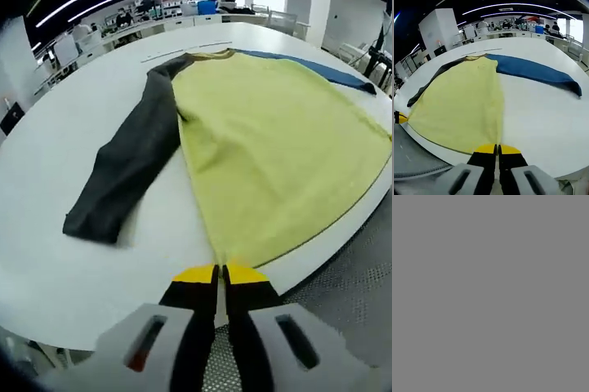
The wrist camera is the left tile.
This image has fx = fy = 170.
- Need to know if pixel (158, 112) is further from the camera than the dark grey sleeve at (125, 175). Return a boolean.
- True
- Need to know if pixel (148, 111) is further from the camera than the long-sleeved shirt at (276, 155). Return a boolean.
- True
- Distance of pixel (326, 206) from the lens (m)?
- Close to 0.129 meters.
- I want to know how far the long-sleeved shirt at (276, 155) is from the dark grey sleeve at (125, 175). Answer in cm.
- Roughly 16.0 centimeters in a straight line.
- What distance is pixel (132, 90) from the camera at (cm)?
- It's 29.3 centimeters away.
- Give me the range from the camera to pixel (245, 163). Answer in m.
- The camera is 0.159 meters from pixel (245, 163).
